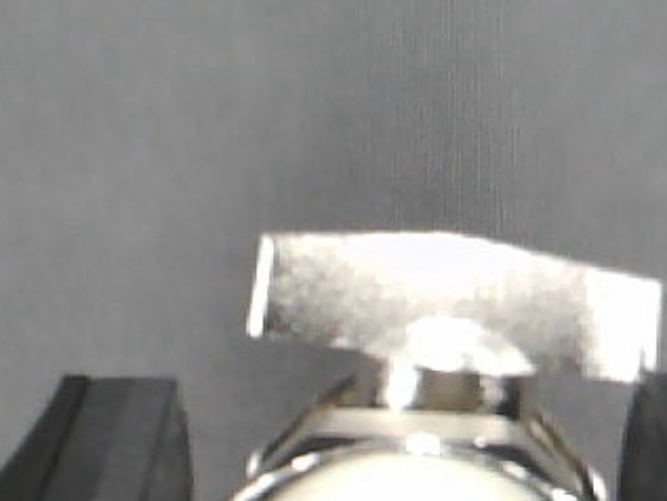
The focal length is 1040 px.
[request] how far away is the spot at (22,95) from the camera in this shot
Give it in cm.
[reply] 40.1 cm
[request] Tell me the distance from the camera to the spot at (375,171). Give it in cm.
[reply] 39.2 cm
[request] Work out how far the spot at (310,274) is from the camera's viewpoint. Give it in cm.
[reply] 12.0 cm
